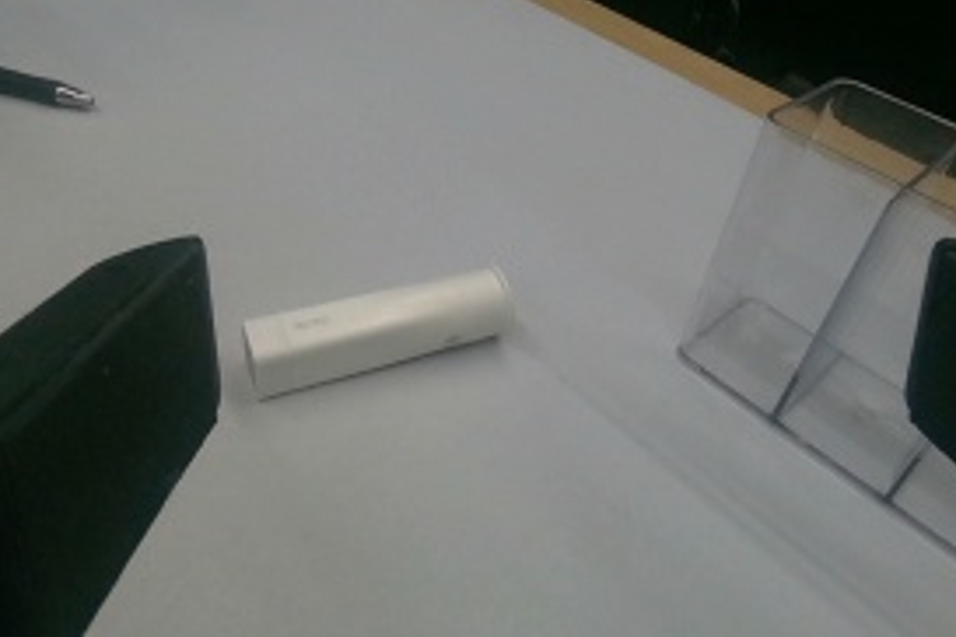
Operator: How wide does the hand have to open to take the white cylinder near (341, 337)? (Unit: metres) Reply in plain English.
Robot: The real-world width of the white cylinder near (341, 337) is close to 0.022 m.
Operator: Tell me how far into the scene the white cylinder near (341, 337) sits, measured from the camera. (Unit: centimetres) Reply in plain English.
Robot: The distance between the lens and the white cylinder near (341, 337) is 24.2 cm.
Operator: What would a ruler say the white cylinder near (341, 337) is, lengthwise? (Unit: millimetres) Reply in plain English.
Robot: The overall length of the white cylinder near (341, 337) works out to 89 mm.
